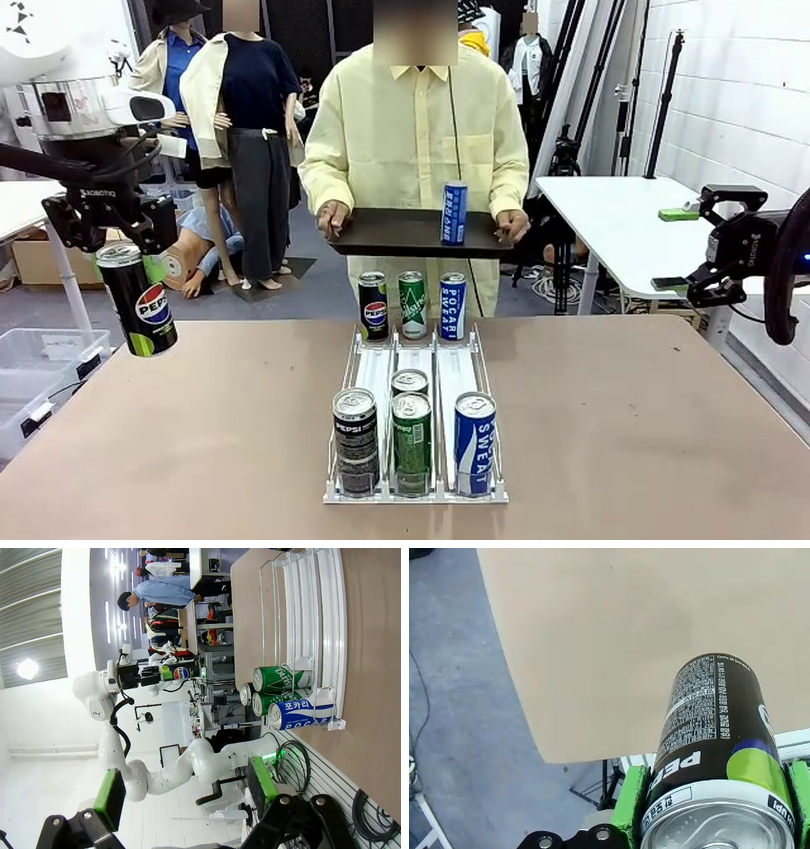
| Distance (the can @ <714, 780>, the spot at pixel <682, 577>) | 350 millimetres |
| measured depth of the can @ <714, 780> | 110 millimetres |
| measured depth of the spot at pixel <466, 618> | 1515 millimetres |
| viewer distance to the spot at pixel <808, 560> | 371 millimetres |
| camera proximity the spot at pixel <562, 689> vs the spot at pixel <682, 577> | the spot at pixel <682, 577> |
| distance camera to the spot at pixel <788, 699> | 441 millimetres |
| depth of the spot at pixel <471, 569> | 1423 millimetres |
